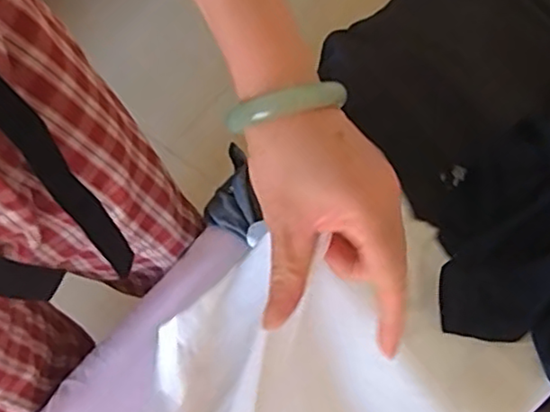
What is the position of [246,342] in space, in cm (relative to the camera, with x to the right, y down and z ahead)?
(-1.5, 8.0, 36.2)

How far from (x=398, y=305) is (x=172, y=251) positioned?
1.658 ft

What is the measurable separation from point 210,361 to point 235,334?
43mm

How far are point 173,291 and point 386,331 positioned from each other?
1.602 feet

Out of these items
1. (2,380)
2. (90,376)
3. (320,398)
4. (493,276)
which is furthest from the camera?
(90,376)

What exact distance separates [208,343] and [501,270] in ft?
1.002

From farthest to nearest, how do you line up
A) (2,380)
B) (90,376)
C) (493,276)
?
(90,376) → (2,380) → (493,276)

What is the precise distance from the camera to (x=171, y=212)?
2.491 ft

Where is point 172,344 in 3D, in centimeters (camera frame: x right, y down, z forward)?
(-7.5, 10.6, 48.1)

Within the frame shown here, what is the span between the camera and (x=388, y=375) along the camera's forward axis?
392mm

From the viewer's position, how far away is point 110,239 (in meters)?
0.582

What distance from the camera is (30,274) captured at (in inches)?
20.68

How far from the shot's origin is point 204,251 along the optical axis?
0.788m

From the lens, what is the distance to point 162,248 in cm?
76.7

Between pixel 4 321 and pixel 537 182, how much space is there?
56.0cm

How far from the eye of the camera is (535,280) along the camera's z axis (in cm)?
55.6

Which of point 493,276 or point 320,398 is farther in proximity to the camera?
point 493,276

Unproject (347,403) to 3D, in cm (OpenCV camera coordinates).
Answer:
(4.6, 12.4, 37.8)

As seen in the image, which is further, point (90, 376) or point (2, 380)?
point (90, 376)

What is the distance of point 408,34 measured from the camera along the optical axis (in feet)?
2.836

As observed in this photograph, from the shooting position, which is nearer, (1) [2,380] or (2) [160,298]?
(1) [2,380]

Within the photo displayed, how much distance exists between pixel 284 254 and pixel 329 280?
0.046m

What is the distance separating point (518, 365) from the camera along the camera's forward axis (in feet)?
1.782
